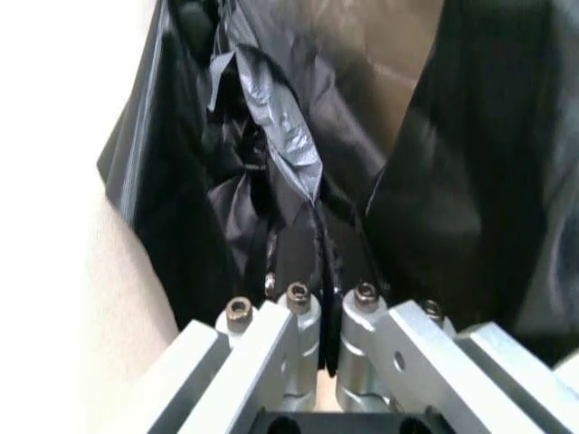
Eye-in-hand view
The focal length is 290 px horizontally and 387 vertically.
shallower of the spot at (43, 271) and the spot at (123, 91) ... spot at (43, 271)
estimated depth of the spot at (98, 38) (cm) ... 21.8
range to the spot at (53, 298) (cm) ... 20.0
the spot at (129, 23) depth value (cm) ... 23.2
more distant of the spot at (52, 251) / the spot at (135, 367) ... spot at (135, 367)
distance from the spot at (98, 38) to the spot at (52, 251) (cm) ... 12.3
